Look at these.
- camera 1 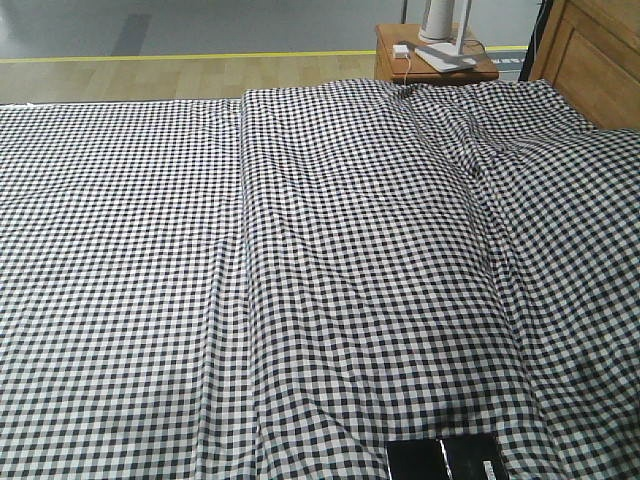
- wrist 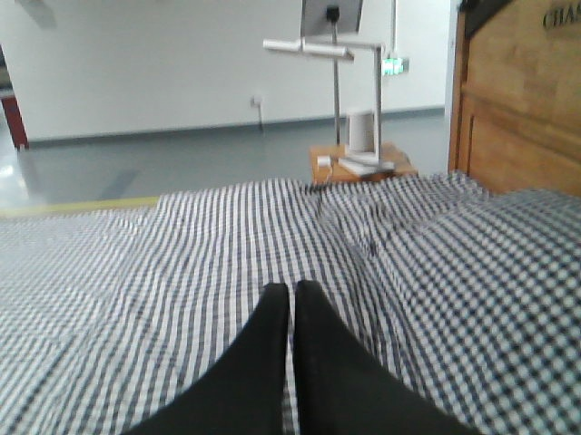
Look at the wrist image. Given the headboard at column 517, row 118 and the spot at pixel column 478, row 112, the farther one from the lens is the spot at pixel column 478, row 112.
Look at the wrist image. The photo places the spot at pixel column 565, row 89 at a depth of 37.4 inches.
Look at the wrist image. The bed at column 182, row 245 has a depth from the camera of 43.9 inches.
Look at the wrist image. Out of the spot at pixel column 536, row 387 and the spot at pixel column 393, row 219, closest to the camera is the spot at pixel column 536, row 387.
